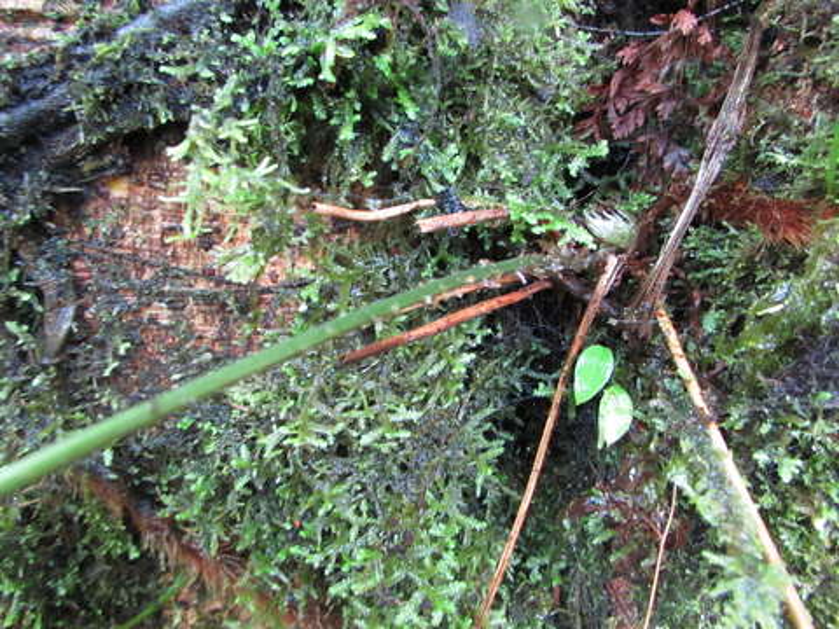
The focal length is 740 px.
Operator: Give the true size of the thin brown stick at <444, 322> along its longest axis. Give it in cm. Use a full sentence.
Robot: In the real world, the longest dimension of the thin brown stick at <444, 322> is about 7.5 cm.
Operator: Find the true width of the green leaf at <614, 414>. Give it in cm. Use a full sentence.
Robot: From the image, the width of the green leaf at <614, 414> is estimated at 1.0 cm.
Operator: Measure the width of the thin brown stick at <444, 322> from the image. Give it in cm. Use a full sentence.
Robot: A gripper closing on the thin brown stick at <444, 322> needs an opening of about 0.4 cm.
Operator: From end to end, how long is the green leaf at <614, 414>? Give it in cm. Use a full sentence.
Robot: Tip to tip, the green leaf at <614, 414> measures about 1.9 cm.
